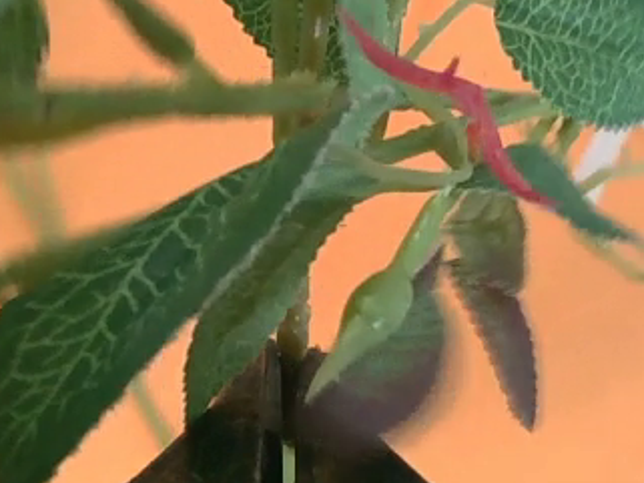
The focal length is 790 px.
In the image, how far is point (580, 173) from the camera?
1.728ft

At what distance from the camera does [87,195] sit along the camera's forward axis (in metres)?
0.374

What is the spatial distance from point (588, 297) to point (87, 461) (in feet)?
1.089

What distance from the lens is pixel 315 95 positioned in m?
0.119

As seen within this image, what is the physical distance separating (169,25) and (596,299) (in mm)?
322

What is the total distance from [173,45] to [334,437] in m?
0.338

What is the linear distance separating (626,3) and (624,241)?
0.449m

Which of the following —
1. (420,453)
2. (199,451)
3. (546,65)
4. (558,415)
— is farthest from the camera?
(558,415)

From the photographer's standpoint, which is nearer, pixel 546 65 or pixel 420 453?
pixel 546 65

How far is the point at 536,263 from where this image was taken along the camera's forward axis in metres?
0.502

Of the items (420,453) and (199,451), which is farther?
(420,453)

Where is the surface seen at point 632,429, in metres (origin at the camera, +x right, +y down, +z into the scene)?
(0.206, 0.125, 0.526)

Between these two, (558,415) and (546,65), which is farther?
(558,415)

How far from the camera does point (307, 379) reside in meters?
0.121

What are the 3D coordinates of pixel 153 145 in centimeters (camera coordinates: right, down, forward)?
(-8.5, -4.8, 39.1)

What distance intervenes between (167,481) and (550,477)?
1.491ft

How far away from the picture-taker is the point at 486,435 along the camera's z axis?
47.1 cm

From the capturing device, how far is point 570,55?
0.122m

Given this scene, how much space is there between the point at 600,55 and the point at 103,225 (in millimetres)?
294

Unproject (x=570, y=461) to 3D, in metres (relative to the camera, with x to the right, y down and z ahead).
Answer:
(0.157, 0.140, 0.500)

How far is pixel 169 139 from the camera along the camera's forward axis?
39.6 cm

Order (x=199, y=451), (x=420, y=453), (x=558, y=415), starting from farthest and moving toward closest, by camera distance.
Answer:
(x=558, y=415), (x=420, y=453), (x=199, y=451)

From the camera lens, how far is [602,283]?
526 mm
